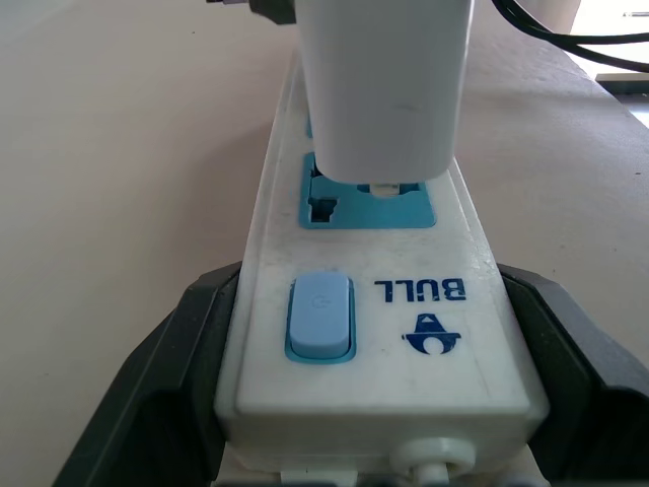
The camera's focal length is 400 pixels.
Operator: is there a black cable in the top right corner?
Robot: yes, there is.
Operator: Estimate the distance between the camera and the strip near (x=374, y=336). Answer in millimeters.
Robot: 75 millimeters
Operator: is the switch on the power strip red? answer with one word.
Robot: no
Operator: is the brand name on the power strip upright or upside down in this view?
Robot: the brand name is upside down.
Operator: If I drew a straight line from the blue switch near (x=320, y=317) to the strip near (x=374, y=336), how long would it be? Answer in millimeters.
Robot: 11 millimeters
